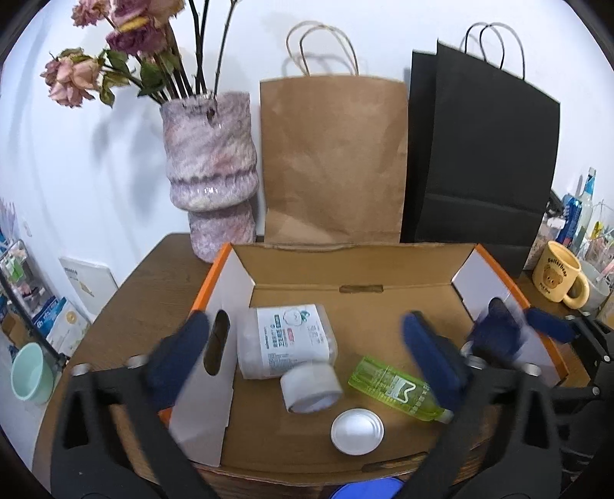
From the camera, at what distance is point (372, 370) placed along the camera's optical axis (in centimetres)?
16.8

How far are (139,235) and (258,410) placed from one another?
0.49 meters

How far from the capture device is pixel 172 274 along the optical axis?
1.041 feet

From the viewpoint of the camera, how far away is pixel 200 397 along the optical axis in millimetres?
133

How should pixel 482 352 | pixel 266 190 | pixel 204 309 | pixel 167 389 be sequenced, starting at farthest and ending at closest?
pixel 266 190
pixel 204 309
pixel 482 352
pixel 167 389

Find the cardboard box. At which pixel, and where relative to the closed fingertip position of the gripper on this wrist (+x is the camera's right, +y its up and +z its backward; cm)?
[357,265], offset (6.3, 0.8, -14.7)

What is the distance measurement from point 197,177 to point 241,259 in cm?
11.2

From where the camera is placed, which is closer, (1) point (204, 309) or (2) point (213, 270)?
(1) point (204, 309)

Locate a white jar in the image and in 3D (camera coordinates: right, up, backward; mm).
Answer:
(286, 342), at (-15, -81, -181)

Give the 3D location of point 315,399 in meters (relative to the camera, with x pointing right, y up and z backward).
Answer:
(0.007, -0.112, -0.143)

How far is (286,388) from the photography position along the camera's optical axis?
14.6 cm

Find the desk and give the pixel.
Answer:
(154, 276)

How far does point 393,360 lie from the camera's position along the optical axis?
205 mm

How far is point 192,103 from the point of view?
204mm

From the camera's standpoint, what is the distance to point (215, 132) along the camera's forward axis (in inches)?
9.25

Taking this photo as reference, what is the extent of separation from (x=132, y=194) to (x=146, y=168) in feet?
0.27

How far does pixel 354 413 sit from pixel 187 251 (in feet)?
1.14

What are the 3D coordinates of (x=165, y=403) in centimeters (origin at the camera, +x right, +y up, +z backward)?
(-4.8, -5.5, -5.6)

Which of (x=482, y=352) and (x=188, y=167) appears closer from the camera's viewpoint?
(x=482, y=352)

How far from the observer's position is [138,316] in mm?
240
